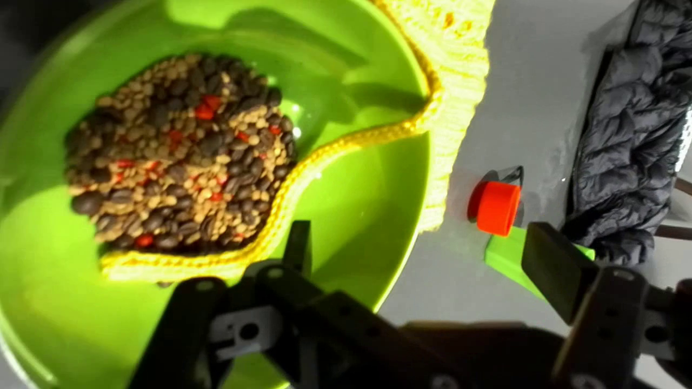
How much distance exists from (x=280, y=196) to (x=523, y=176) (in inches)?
16.61

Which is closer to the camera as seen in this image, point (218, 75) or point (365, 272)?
point (218, 75)

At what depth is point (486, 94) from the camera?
0.402 m

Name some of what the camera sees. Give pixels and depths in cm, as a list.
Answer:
- red cap (498, 208): 44.5 cm
- bowl (373, 210): 23.9 cm
- yellow knitted cloth (457, 81): 29.9 cm

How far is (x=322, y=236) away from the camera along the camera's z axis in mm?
250

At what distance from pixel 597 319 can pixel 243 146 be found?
0.174m

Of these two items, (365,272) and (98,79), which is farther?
(365,272)

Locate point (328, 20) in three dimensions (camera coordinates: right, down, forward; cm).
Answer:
(-0.8, -7.7, 17.4)

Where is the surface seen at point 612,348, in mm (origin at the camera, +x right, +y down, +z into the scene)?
(53, 31, 79)

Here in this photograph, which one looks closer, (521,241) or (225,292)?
(225,292)

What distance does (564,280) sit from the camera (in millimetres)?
133

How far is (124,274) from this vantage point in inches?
7.58

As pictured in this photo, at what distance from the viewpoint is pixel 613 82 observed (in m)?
0.614

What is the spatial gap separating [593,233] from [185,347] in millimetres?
815

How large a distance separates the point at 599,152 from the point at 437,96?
0.622 m

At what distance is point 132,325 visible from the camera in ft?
0.627

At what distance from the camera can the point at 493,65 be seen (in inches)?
15.49

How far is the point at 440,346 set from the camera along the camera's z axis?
8.8 cm
